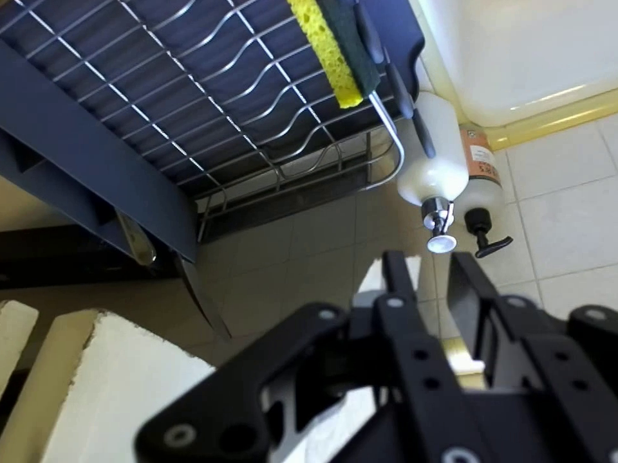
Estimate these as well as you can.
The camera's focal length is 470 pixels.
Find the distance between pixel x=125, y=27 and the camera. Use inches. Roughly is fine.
18
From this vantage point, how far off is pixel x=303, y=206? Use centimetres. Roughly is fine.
55
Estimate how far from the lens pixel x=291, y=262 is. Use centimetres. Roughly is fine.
68
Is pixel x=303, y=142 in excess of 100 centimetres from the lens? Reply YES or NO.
NO
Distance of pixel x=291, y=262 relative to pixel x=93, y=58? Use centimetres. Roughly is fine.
35
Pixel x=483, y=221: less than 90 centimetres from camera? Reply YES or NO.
YES
